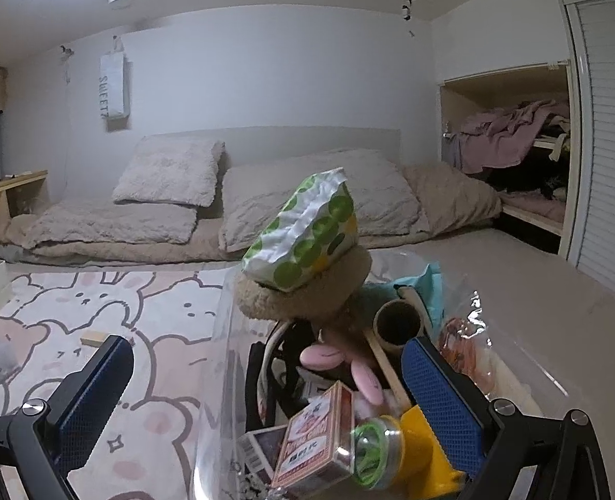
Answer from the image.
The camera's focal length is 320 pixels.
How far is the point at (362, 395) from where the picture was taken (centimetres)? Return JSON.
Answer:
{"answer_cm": 23.9}
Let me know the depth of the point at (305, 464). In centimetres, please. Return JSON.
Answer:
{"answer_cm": 16.1}
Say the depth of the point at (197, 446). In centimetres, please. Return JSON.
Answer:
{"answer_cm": 32.9}
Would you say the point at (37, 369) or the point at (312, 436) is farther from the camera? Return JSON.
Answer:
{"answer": "point at (37, 369)"}
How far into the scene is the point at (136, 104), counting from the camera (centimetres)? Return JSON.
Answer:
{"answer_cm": 113.4}
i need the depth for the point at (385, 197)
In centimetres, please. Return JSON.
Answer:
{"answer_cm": 104.1}
